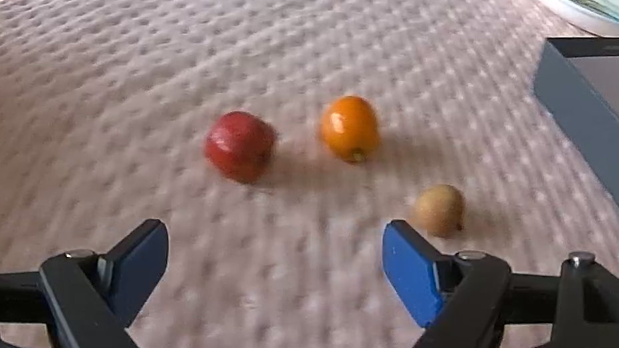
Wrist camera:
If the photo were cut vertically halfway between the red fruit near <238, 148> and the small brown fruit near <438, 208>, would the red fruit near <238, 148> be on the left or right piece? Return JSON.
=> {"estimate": "left"}
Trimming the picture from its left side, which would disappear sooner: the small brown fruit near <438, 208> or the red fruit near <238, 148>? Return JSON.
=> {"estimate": "the red fruit"}
